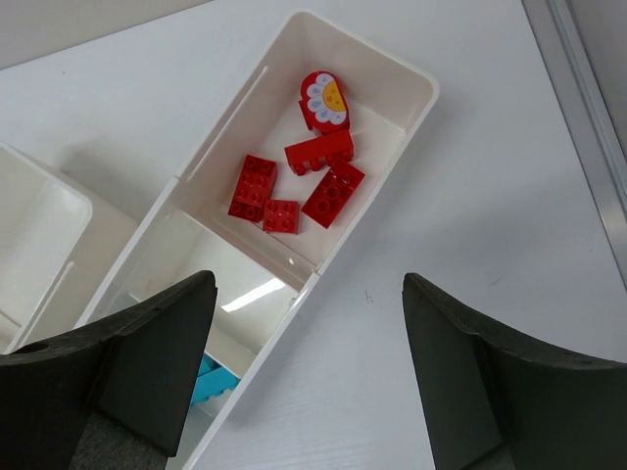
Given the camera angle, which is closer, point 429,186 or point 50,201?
point 429,186

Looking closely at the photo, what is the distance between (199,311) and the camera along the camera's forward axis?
133 millimetres

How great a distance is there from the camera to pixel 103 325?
0.091 m

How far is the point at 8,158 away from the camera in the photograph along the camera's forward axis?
360 mm

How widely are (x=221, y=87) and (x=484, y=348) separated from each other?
40.3 cm

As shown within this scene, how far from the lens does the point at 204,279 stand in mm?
138

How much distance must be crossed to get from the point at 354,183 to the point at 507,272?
17.0 centimetres

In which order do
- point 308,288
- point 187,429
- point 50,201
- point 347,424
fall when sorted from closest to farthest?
1. point 308,288
2. point 187,429
3. point 347,424
4. point 50,201

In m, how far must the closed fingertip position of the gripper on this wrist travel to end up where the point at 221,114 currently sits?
0.213

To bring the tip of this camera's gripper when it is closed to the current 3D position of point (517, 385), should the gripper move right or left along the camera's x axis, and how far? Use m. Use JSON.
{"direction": "right", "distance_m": 0.038}

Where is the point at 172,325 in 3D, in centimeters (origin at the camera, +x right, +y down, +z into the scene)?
(-4.3, 2.7, 11.0)

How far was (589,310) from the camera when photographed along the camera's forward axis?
0.355 meters

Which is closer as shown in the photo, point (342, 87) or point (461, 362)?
point (461, 362)

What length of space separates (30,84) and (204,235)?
275mm

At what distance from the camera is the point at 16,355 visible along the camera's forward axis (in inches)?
2.74

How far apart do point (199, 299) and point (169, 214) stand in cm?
21.0

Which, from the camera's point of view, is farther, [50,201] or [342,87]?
[50,201]

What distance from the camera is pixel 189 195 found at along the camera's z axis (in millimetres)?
332

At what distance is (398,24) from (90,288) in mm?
408

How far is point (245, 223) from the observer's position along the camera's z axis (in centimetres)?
38.7

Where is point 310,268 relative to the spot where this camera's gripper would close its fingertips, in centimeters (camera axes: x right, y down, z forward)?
(-0.6, 1.7, 23.1)

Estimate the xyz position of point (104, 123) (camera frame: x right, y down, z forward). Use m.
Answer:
(-0.240, -0.120, 0.420)

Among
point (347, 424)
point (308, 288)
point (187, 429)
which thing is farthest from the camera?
point (347, 424)

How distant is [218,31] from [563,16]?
36.4cm

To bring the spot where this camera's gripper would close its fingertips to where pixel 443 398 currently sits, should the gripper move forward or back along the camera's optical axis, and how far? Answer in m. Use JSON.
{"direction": "back", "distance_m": 0.049}

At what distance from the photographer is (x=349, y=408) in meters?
0.368

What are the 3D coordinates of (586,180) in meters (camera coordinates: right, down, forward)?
(0.255, -0.050, 0.367)
